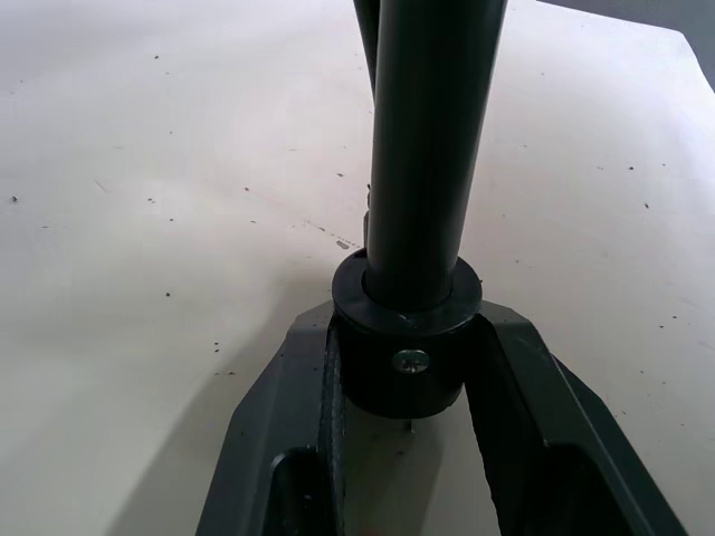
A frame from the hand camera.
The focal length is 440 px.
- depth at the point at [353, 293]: 0.081 metres
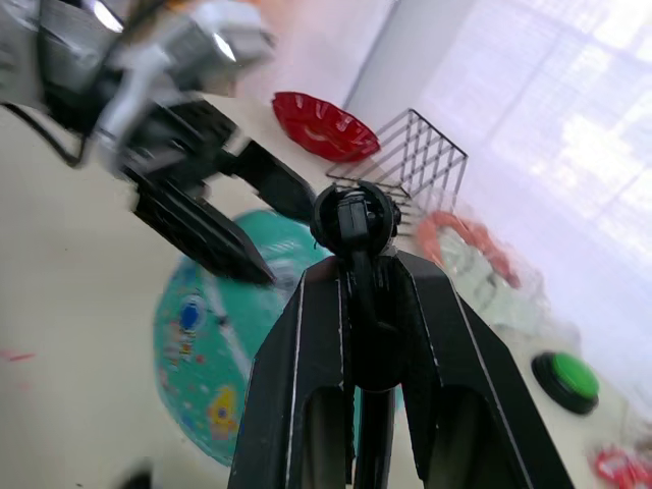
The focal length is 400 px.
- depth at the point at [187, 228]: 0.179 metres
